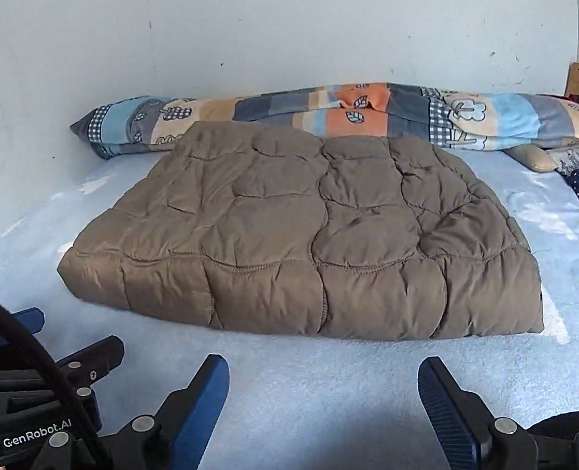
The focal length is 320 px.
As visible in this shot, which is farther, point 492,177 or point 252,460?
point 492,177

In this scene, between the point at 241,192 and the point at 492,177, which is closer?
the point at 241,192

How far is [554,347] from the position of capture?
21.9 cm

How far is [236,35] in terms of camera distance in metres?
1.191

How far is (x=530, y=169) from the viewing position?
2.265 feet

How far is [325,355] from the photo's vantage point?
0.864ft

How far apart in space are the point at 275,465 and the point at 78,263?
0.289 m

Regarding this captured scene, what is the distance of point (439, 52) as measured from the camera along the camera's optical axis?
1.056m

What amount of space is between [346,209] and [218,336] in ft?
0.599

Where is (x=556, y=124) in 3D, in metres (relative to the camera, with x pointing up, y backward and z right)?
(0.347, -0.614, 0.727)

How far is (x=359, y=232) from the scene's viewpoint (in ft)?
0.956

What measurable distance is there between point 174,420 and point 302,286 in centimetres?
19.3

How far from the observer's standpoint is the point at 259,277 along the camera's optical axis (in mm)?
268

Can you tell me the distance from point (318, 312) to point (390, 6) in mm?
1309

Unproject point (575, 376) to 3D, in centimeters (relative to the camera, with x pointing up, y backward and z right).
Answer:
(-12.7, -18.6, 27.1)

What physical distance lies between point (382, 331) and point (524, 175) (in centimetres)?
69.3

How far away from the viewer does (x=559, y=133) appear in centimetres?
62.0

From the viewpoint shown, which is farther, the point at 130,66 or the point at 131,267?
the point at 130,66

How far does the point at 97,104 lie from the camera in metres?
1.048

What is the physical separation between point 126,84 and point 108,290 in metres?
1.301

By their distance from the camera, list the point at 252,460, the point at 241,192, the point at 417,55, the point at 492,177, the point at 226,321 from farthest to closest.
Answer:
the point at 417,55, the point at 492,177, the point at 241,192, the point at 226,321, the point at 252,460

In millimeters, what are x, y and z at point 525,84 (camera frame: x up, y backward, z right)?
(718, -1004, 1005)

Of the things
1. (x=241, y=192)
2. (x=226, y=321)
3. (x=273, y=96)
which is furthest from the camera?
(x=273, y=96)
